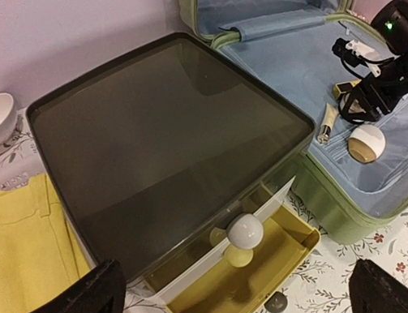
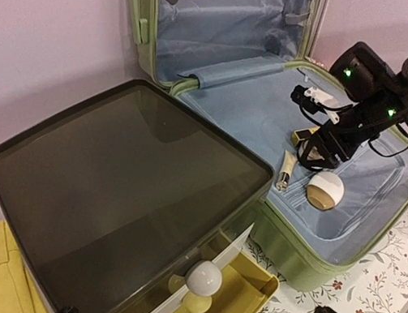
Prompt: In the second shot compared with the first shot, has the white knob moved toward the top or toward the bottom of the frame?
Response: toward the bottom

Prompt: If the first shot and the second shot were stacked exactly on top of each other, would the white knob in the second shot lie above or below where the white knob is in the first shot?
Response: below

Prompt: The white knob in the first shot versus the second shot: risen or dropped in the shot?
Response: risen

